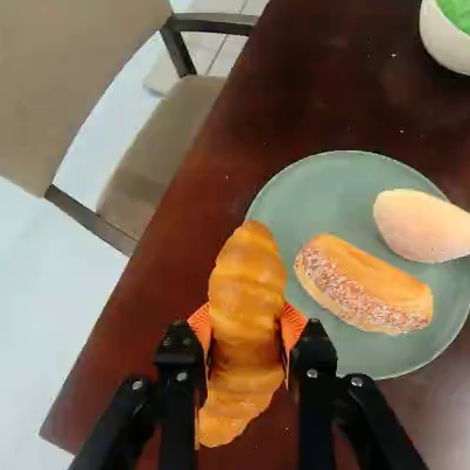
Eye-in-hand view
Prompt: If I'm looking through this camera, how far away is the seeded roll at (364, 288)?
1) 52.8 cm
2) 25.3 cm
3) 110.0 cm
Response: 2

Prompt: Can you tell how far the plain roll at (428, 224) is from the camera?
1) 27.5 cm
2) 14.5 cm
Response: 1

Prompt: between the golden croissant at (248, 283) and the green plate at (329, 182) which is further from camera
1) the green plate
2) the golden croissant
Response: 1

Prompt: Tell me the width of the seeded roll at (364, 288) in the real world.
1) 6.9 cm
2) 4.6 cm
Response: 1

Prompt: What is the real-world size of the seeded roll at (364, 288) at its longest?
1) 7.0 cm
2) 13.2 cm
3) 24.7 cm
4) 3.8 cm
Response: 2

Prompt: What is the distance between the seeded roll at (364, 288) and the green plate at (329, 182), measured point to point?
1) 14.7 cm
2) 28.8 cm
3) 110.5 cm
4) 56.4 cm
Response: 1

